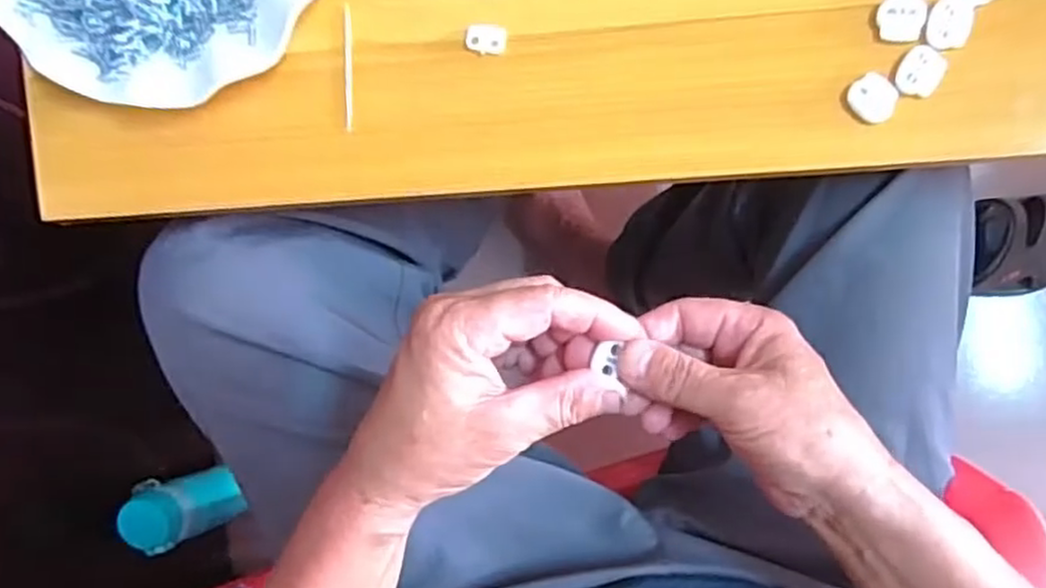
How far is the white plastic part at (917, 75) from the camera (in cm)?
34.0
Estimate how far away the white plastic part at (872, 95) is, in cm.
34.6
